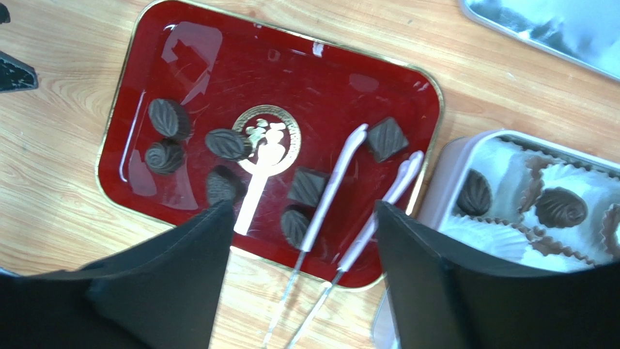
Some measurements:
<question>Along the gripper's axis, how far is the red tray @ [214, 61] ahead of the jaws?
a: 19.8 inches
b: 5.8 inches
c: 8.7 inches
d: 13.1 inches</question>
<answer>b</answer>
<question>can u tell if the red tray is left or right of gripper
a: right
b: left</question>
<answer>b</answer>
<question>Give the distance from the end effector fingertips to the square ridged chocolate @ [308, 184].
a: 4.8 inches
b: 7.4 inches
c: 3.2 inches
d: 2.1 inches</question>
<answer>c</answer>
